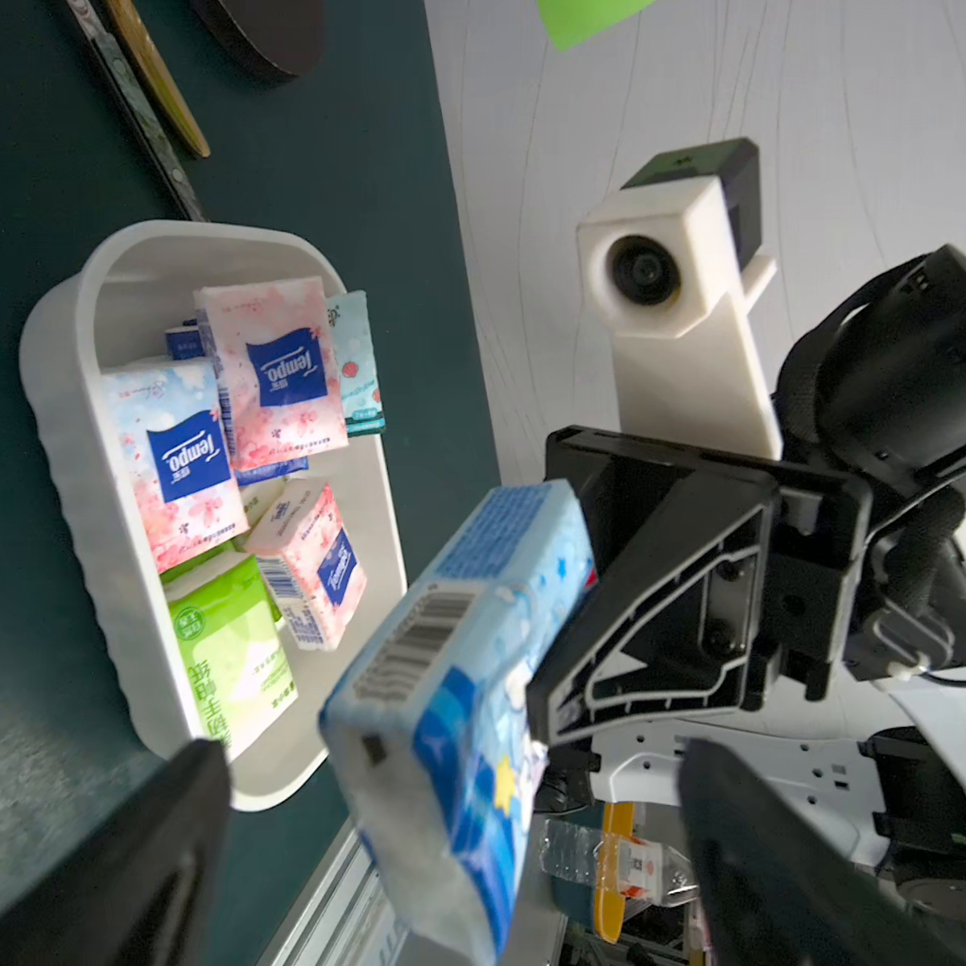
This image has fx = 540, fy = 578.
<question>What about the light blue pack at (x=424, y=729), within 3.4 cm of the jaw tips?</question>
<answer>Yes.</answer>
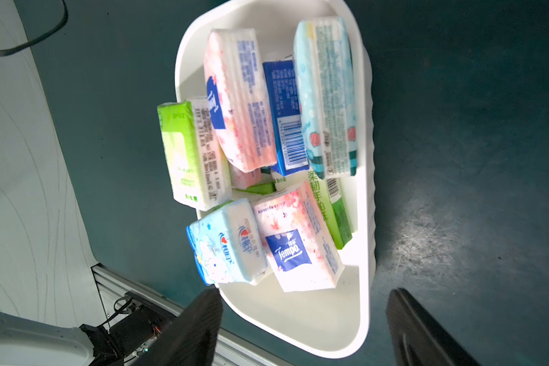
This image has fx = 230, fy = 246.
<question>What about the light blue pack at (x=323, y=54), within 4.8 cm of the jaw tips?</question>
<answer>No.</answer>
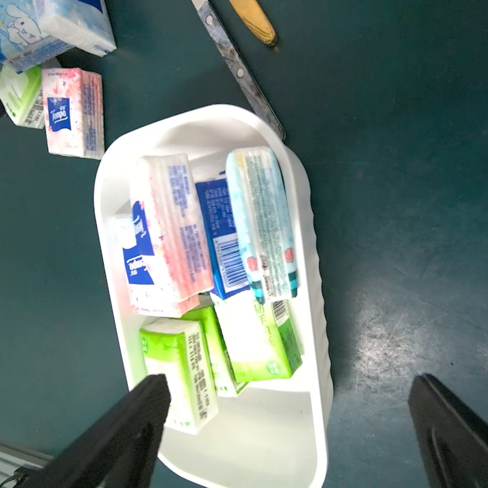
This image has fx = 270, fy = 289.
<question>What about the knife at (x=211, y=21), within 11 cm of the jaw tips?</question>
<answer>No.</answer>
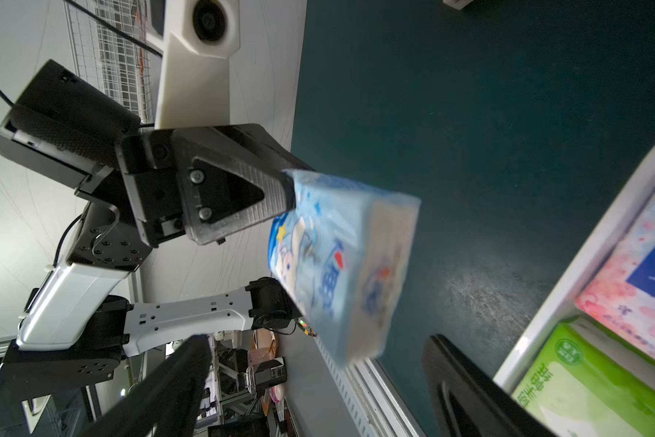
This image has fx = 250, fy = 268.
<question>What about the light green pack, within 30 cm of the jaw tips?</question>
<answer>Yes.</answer>
